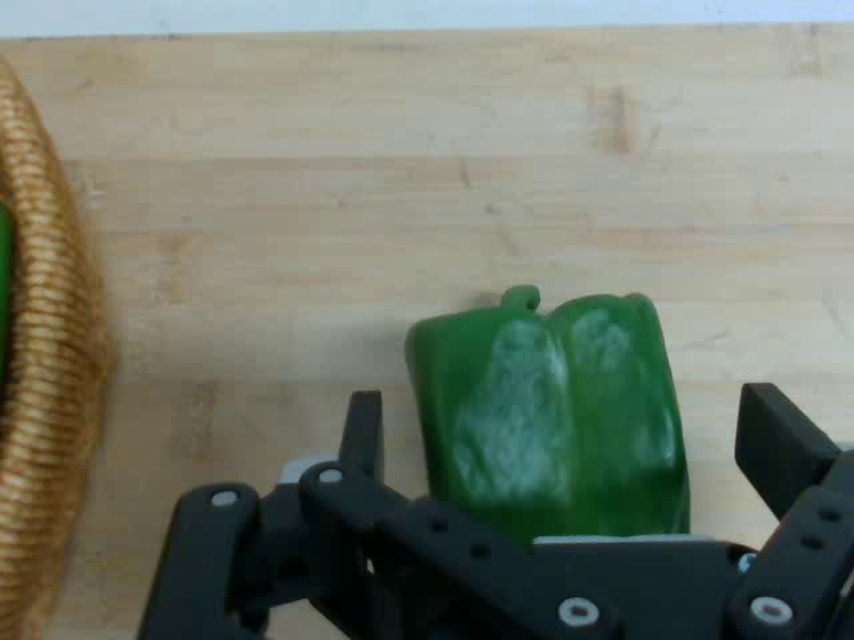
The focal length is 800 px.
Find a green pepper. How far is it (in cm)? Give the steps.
Pixel: (554, 415)
Endpoints: (421, 427), (675, 402)
Apparent size = sqrt((675 - 421)^2 + (427 - 402)^2) = 255 px
True size ≈ 5.9 cm
Depth = focal length * true size / apparent size = 800 * 5.9 / 255 = 18.5 cm
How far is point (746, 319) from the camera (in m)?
0.242
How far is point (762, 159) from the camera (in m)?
0.253
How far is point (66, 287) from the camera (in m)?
0.179
